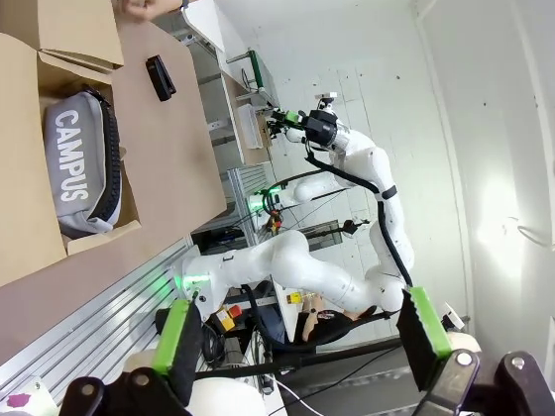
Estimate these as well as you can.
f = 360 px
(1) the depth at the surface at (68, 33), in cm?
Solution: 36.8
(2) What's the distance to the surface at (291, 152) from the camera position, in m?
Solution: 3.214
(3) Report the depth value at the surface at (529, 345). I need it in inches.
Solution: 87.8
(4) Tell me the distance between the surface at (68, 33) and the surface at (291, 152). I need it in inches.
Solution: 113.7
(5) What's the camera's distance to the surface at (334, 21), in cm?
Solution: 307.4
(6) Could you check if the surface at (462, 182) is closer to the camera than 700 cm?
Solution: Yep
